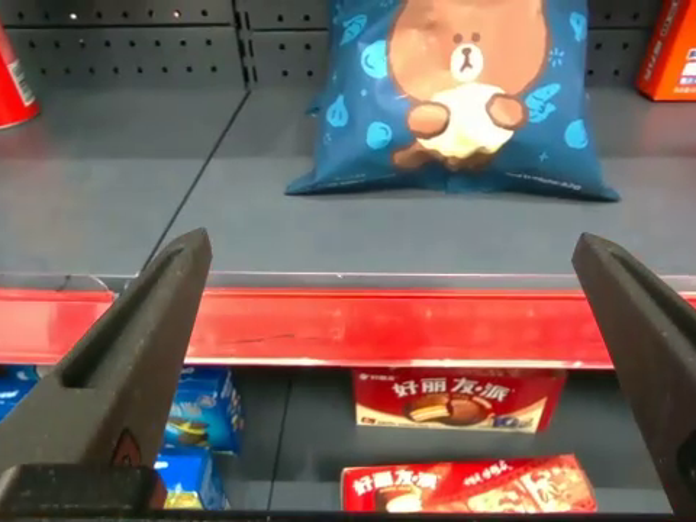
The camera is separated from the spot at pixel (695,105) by 43.7 cm.
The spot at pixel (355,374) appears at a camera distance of 61.1 cm.
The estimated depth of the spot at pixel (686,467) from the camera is 7.9 cm.
